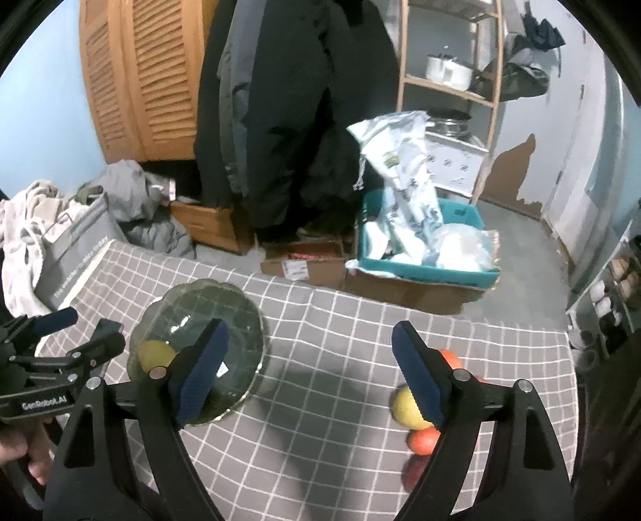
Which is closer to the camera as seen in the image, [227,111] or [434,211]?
[227,111]

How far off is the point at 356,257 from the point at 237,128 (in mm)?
413

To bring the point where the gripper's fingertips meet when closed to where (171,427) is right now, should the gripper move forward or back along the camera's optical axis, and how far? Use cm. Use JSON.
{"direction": "back", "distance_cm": 8.0}

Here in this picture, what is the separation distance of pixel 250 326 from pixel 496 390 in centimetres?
34.5

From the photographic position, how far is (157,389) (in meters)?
0.061

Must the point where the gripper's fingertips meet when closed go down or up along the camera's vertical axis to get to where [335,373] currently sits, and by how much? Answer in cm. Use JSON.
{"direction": "down", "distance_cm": 12.6}

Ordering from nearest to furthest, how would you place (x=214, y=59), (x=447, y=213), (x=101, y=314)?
(x=101, y=314) < (x=214, y=59) < (x=447, y=213)

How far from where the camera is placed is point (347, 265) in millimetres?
555

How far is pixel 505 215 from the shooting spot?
125.3 cm

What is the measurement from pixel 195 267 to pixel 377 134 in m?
0.453

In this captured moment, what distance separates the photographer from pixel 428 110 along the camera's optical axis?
2.234ft

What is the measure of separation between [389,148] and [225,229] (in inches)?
26.26

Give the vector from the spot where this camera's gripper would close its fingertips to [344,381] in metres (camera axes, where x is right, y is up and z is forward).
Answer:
(0.048, -0.137, 0.191)

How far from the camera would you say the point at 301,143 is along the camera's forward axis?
1.700 feet

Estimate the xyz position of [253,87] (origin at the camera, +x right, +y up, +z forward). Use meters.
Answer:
(-0.121, 0.365, 0.425)

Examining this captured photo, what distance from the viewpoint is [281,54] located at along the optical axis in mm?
378

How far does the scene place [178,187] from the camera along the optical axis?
0.942 metres

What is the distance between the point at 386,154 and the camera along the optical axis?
0.449 meters

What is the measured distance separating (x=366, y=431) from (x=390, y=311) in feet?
0.625

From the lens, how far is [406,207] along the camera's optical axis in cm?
50.9

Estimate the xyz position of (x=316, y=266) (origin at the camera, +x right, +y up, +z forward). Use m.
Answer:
(0.019, -0.022, 0.770)

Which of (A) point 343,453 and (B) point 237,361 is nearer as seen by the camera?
(A) point 343,453

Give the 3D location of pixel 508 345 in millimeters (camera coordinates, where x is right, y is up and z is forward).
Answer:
(361, -157, 322)

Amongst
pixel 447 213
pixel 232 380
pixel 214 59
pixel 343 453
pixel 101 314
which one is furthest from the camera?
pixel 447 213

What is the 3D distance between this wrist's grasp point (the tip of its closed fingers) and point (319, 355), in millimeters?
234

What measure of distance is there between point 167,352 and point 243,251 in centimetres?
69.9

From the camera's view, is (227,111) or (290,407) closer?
(290,407)
